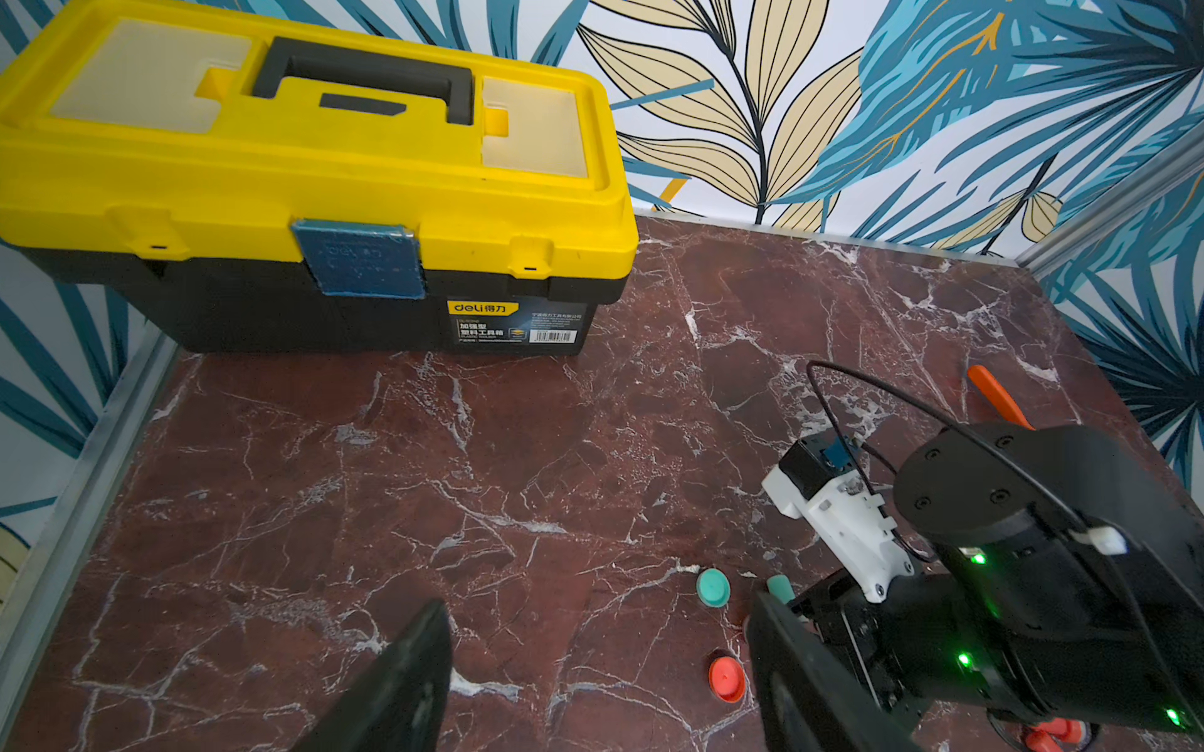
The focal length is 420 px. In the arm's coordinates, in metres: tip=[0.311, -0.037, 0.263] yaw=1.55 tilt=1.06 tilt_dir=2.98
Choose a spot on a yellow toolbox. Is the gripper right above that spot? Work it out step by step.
Yellow toolbox: at (311, 186)
Where the gripper would land: (512, 647)
Error right in the image ~ -0.147 m
Error up in the image ~ 0.201 m
Image right, in the arm's axes = (cos(yaw), sin(yaw)) = (cos(1.55), sin(1.55)) = (0.021, 1.000)
Image up, in the arm's axes = (-sin(yaw), cos(yaw)) = (-1.000, 0.021)
Move = error right * image right + error up * image up = -0.147 * (0.021, 1.000) + 0.201 * (-1.000, 0.021) = (-0.204, -0.143) m
Goal = tip + move = (0.311, -0.037) + (-0.204, -0.143) = (0.107, -0.180) m
Length of the move = sqrt((-0.204)**2 + (-0.143)**2) = 0.249 m
Lined up (within 0.02 m)? 0.249 >= 0.02, so no
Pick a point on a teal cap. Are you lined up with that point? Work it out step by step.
Teal cap: at (712, 586)
Where the gripper would land: (512, 647)
Error right in the image ~ 0.157 m
Error up in the image ~ 0.041 m
Image right, in the arm's axes = (cos(yaw), sin(yaw)) = (cos(1.55), sin(1.55)) = (0.021, 1.000)
Image up, in the arm's axes = (-sin(yaw), cos(yaw)) = (-1.000, 0.021)
Move = error right * image right + error up * image up = 0.157 * (0.021, 1.000) + 0.041 * (-1.000, 0.021) = (-0.038, 0.158) m
Goal = tip + move = (0.311, -0.037) + (-0.038, 0.158) = (0.273, 0.121) m
Length of the move = sqrt((-0.038)**2 + 0.158**2) = 0.163 m
Lined up (within 0.02 m)? 0.163 >= 0.02, so no
